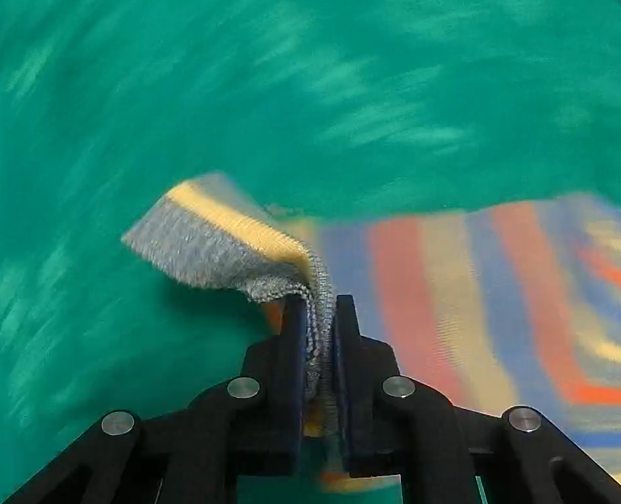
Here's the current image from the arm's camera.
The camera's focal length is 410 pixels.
The camera sees the surface at (275, 444) at a depth of 6.7 cm.
Seen from the camera, the small striped garment at (553, 306) lies at a depth of 19.5 cm.
The camera sees the surface at (102, 41) at a depth of 19.5 cm.
The straight-line distance between the surface at (102, 41) and the small striped garment at (553, 306) is 30.0 cm.
Looking through the camera, the green bedspread at (123, 95) is about 18.5 cm away.
Along the camera's viewing axis, the surface at (190, 426) is 6.7 cm out.
